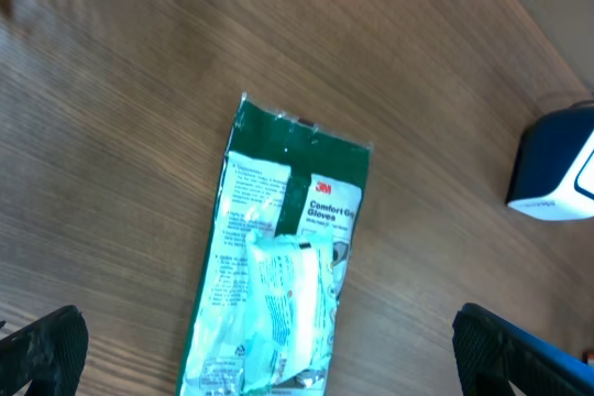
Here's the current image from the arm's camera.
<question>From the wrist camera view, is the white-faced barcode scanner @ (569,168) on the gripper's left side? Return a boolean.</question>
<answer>False</answer>
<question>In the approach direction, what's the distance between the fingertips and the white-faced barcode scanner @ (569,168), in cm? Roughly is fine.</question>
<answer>26 centimeters</answer>
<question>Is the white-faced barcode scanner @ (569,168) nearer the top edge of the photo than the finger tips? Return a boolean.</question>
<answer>True</answer>
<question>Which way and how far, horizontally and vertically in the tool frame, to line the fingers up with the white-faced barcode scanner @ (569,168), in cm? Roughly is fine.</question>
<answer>Right by 30 centimeters / down by 6 centimeters</answer>
